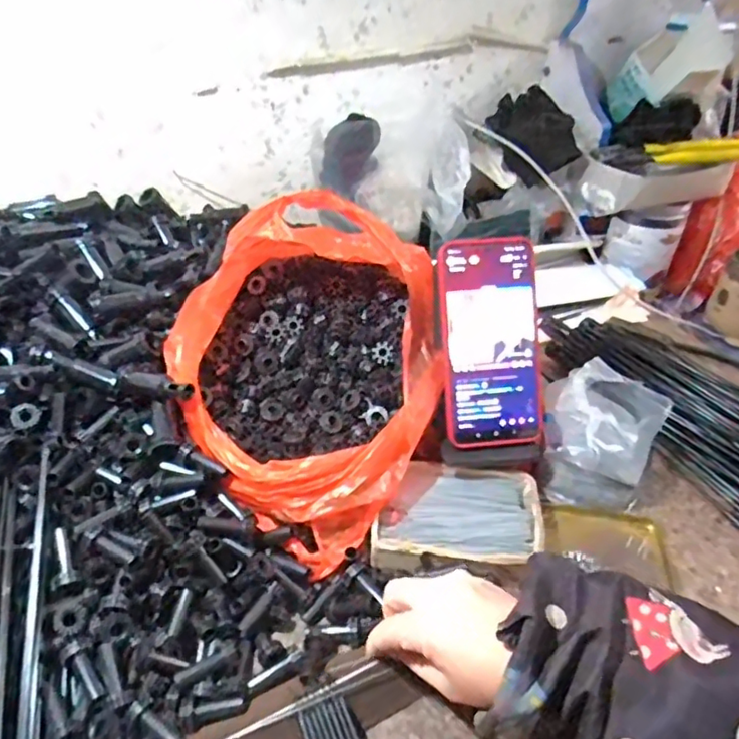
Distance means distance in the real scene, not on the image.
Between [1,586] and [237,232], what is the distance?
0.301 m

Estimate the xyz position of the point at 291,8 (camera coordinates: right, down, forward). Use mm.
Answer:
(-82, -377, 619)

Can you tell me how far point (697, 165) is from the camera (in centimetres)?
72.9

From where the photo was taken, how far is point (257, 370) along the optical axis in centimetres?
51.9

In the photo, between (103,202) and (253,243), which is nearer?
(253,243)

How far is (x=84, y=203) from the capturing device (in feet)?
2.021

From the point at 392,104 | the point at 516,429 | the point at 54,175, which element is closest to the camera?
the point at 516,429

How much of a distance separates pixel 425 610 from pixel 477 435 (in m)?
0.165

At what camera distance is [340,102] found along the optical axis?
70.9 centimetres

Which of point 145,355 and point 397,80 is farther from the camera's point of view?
point 397,80

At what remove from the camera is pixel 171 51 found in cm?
60.8

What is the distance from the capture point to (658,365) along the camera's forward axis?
24.46 inches

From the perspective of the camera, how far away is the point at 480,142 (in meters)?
0.822

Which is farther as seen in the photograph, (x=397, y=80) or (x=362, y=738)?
(x=397, y=80)

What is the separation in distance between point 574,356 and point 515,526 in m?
0.233

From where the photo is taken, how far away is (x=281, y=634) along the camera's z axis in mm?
425

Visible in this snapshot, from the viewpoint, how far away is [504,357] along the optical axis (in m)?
0.480

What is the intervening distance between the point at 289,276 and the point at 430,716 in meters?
0.380

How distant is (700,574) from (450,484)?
0.666 ft

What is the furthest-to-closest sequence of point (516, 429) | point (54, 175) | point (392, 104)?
point (392, 104) → point (54, 175) → point (516, 429)

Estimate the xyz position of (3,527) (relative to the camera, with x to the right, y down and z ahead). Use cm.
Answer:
(-24.0, 10.4, 39.6)

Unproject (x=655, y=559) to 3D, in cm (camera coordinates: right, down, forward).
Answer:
(22.7, 15.1, 47.6)

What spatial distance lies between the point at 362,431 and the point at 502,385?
118 mm
